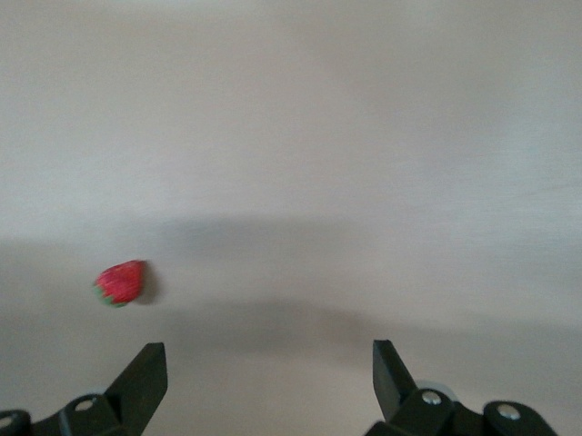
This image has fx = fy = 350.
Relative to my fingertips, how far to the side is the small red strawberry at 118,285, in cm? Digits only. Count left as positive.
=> +12.2
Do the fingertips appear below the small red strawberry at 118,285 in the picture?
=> yes
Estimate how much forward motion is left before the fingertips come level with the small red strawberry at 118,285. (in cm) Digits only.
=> 10.6
